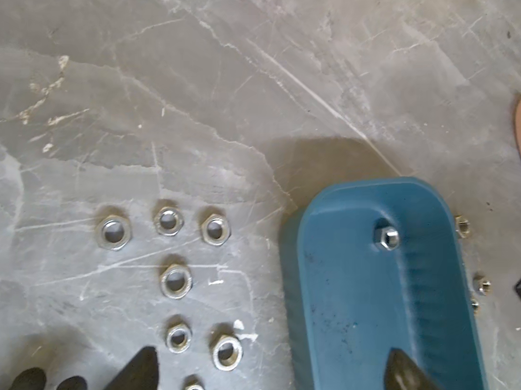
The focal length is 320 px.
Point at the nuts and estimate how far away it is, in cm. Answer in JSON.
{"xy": [174, 280], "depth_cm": 26.0}
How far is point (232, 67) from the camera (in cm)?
31.4
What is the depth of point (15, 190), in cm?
23.2
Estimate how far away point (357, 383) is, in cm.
29.8
